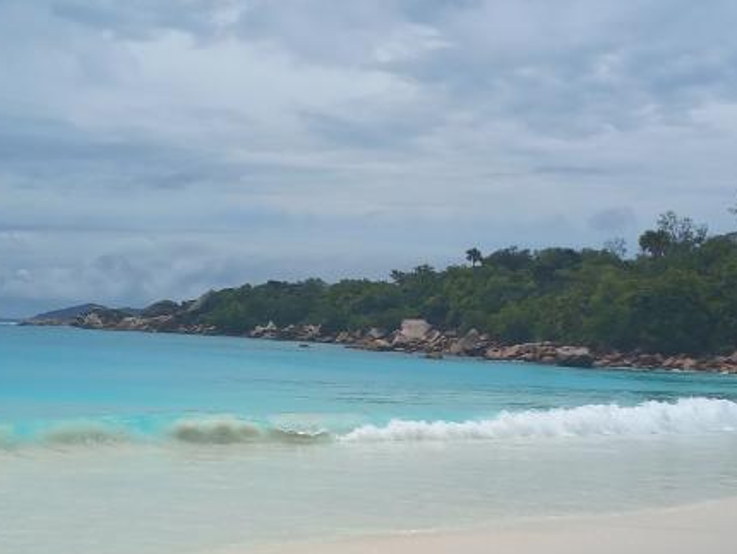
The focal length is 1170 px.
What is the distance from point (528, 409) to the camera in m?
30.0

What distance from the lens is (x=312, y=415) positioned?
957 inches

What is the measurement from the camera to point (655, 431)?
83.0ft

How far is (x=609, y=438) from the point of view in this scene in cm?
2338

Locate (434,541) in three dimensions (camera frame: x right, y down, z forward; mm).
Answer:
(558, 2237, 9848)

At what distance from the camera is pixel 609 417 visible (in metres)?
25.3

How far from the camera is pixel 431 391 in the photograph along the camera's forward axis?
38.4m

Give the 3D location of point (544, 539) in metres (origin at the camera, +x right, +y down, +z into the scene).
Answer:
(1.53, 2.29, 10.14)

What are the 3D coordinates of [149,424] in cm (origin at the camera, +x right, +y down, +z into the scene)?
(-377, 255, 2010)

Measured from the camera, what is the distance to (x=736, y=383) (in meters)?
57.7

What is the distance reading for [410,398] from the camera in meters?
33.8

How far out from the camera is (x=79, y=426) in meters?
18.9
